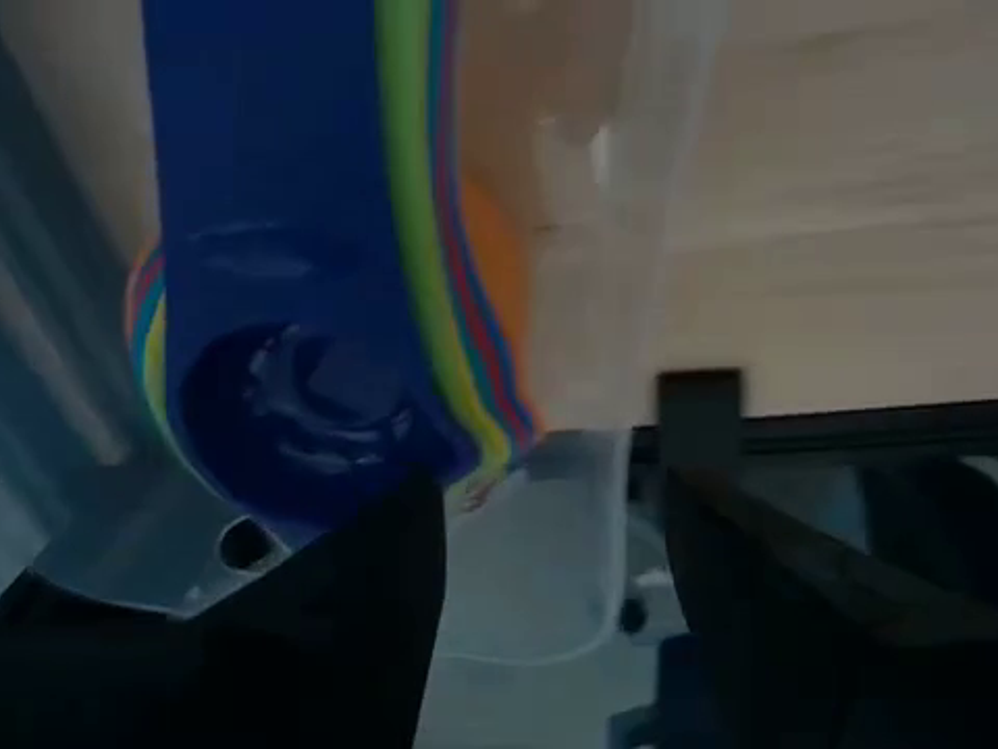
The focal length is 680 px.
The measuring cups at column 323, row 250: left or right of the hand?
Left, judging by the image.
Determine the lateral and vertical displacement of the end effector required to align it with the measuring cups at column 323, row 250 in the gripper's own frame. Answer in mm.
You'd move 39 mm left and 38 mm up.
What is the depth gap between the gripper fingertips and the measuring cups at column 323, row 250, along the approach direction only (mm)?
Estimated 11 mm.
